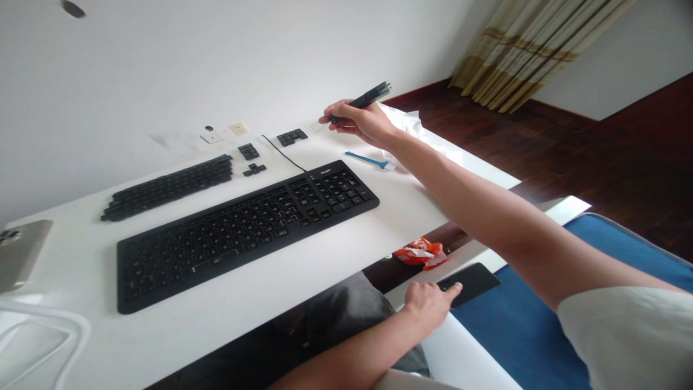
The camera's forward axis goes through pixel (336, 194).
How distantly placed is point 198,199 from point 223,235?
0.388 feet

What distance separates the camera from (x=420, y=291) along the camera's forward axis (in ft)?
1.193

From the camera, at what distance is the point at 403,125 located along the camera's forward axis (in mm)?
404

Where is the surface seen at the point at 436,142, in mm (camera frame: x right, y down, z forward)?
(215, -149, 362)

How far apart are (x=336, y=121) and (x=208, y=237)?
349mm

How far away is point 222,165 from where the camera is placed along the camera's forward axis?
0.369 metres

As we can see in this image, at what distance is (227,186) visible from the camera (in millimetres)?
340

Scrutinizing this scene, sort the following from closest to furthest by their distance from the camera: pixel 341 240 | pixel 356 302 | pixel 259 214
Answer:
pixel 341 240 → pixel 259 214 → pixel 356 302

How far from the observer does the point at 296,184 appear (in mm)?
316

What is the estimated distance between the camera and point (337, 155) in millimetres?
369

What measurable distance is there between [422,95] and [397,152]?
2.109 m

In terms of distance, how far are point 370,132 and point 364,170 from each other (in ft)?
0.313

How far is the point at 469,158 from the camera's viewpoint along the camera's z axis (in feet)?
1.115

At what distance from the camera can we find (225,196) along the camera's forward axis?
0.315 metres

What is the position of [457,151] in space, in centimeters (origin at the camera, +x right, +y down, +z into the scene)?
(25.1, -11.7, 34.9)

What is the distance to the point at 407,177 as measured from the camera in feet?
1.068

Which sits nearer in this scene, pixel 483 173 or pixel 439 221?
pixel 439 221

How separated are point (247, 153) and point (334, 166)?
214 mm

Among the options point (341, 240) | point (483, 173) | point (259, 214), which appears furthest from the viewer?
point (483, 173)

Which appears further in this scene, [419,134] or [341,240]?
[419,134]

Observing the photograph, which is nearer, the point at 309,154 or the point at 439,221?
the point at 439,221

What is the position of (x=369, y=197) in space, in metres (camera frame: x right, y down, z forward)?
(0.056, 0.008, 0.291)

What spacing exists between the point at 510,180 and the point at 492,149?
1318 millimetres
